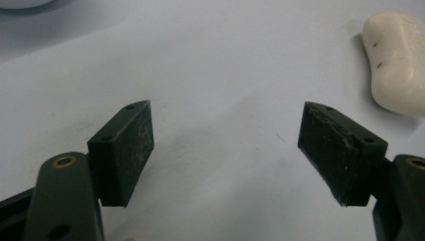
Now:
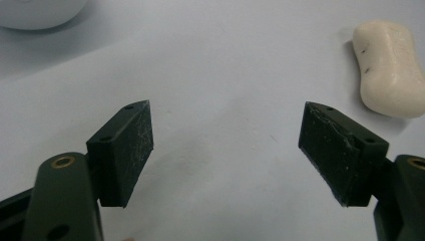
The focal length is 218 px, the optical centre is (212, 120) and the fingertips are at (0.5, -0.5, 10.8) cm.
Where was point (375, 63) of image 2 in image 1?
[388, 57]
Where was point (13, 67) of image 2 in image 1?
out of view
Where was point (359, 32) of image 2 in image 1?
[370, 24]
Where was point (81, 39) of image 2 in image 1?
[67, 22]
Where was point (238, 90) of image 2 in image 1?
[241, 84]
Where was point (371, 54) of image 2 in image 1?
[384, 48]
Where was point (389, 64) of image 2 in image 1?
[404, 58]
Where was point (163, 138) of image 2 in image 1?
[161, 136]
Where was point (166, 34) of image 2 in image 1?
[164, 21]
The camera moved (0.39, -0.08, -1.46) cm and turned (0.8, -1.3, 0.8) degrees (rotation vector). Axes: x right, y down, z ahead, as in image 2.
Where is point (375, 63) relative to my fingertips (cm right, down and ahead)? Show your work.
In image 1: (388, 57)
Lens distortion: small
With the camera's turn undone = (388, 57) rotated by (-0.8, 1.3, -0.8) degrees = (395, 57)
Shift in x = 395 - 375 = 20 px
Pixels from centre = 395 - 212 = 183 px
Depth = (focal length * move right - pixels from centre * move ahead) / shift = (218 * 0.39 - 183 * (-1.46)) / 20 = (85.02 - (-267.18)) / 20 = 352.2 / 20 = 17.6 cm
Right of the camera = (x - centre x) * depth / focal length = (375 - 212) * 17.6 / 218 = 13.2 cm
Down from the camera = (y - centre y) * depth / focal length = (63 - 120) * 17.6 / 218 = -4.6 cm
From the fingertips = (right, down, depth) - fingertips = (13.2, -4.6, 17.6) - (0.5, -0.5, 10.8) = (12.7, -4.1, 6.8) cm
Between the fingers? no
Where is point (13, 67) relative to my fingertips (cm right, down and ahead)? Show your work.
In image 1: out of view, so can't triangulate
Estimated depth ≈ 14.2 cm
Right of the camera = (x - centre x) * depth / focal length = (13 - 212) * 14.2 / 218 = -13.0 cm
Down from the camera = (y - centre y) * depth / focal length = (67 - 120) * 14.2 / 218 = -3.5 cm
From the fingertips = (right, down, depth) - fingertips = (-13.0, -3.5, 14.2) - (0.5, -0.5, 10.8) = (-13.5, -3.0, 3.4) cm
Between the fingers? no
